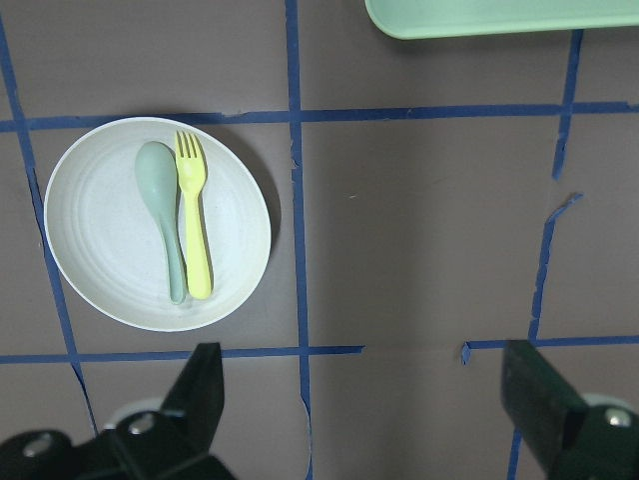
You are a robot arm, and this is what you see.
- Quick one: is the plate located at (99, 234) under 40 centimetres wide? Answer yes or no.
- Yes.
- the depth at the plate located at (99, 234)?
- 17.2 inches.
